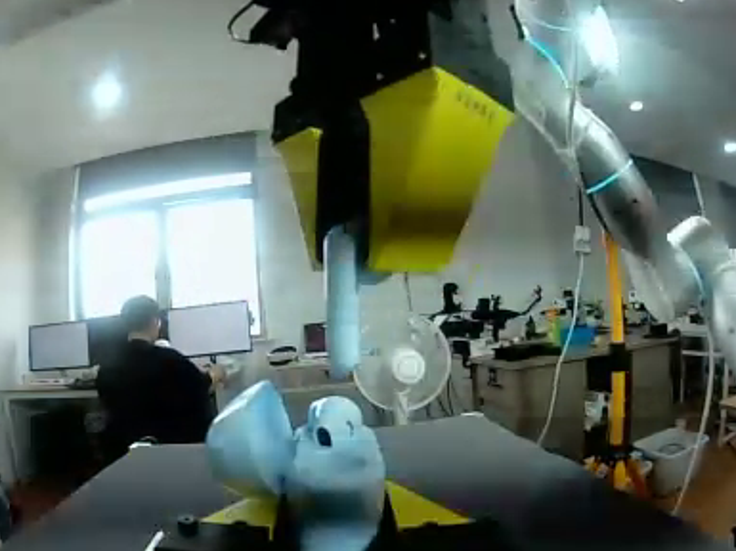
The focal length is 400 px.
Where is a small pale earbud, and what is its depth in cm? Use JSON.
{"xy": [339, 303], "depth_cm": 8.3}
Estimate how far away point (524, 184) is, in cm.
283.5
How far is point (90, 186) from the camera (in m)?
2.749
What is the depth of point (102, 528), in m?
0.358
